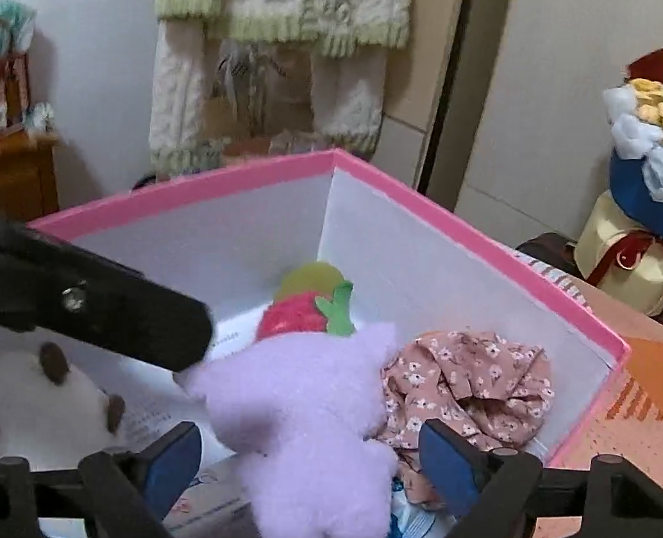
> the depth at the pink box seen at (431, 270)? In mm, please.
262 millimeters
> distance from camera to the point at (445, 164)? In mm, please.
1123 millimeters
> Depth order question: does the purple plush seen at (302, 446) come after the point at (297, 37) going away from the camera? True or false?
false
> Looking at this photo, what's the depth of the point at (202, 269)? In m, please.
0.271 meters
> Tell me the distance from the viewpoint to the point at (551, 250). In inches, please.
31.2 inches
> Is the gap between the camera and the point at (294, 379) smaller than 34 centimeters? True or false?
true
